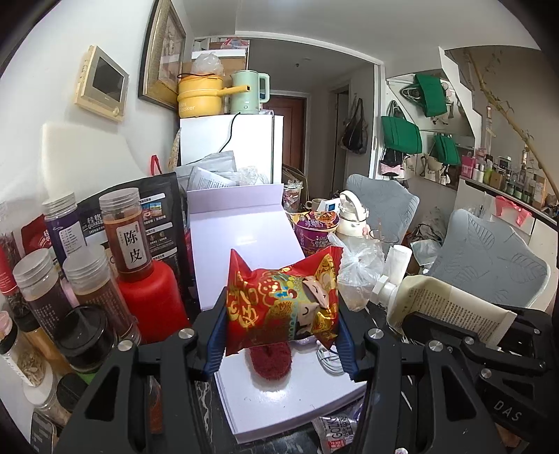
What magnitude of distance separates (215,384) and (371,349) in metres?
0.294

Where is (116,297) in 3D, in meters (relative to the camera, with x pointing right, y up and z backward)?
(-0.180, -0.068, -0.183)

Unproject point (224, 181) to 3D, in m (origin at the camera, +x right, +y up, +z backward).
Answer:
(-0.145, 0.148, -0.552)

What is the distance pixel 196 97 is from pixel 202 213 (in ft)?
2.267

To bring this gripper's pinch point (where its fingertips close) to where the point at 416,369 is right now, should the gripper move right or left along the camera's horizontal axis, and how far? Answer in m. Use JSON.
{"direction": "right", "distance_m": 0.055}

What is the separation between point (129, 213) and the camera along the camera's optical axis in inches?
8.49

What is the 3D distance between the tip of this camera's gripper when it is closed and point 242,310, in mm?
45

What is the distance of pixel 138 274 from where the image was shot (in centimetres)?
24.2

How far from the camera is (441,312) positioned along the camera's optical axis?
0.097m

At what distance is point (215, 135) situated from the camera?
0.898 m

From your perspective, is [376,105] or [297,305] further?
[376,105]

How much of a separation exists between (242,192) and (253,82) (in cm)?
76.0

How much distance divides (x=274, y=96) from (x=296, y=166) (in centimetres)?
142.3

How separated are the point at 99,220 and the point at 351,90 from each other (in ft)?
8.940

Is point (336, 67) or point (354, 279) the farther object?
point (336, 67)

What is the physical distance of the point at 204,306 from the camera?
0.339 metres

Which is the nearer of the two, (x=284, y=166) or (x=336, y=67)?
(x=284, y=166)

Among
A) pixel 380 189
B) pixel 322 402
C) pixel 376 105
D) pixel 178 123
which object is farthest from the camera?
pixel 376 105

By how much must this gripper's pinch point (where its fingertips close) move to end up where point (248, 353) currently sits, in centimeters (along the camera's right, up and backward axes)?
(-4.9, -16.2, -18.8)

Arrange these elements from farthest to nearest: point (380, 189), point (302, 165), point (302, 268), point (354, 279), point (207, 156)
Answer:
1. point (302, 165)
2. point (380, 189)
3. point (207, 156)
4. point (354, 279)
5. point (302, 268)

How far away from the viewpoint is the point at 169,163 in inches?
21.13

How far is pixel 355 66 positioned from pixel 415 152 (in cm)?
115.8

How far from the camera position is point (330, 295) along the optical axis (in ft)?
0.308

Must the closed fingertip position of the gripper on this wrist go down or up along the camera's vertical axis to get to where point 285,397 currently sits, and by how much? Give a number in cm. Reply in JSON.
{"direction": "down", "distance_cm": 19.8}

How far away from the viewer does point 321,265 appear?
10.3 centimetres

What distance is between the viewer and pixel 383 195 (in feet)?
2.638

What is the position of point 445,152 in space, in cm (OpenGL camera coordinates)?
(181.4, 90.7, -166.8)
